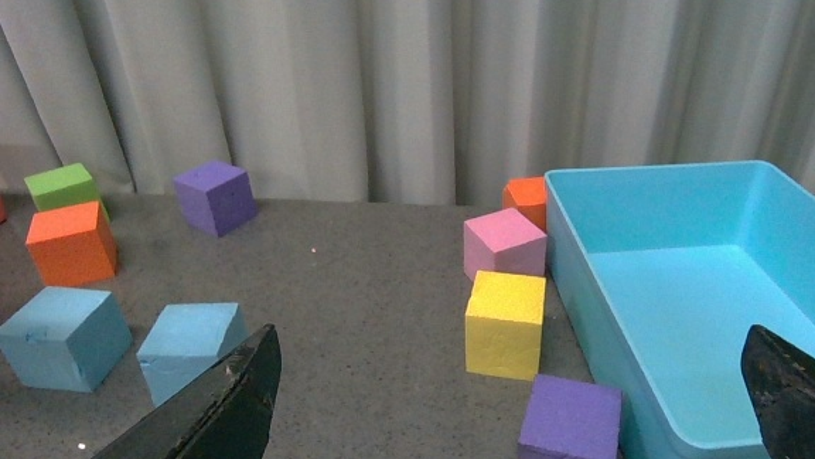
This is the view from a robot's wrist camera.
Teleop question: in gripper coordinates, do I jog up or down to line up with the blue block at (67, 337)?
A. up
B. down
B
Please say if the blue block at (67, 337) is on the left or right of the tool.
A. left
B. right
A
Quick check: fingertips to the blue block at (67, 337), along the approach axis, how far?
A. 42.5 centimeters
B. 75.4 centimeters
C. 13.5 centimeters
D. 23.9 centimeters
D
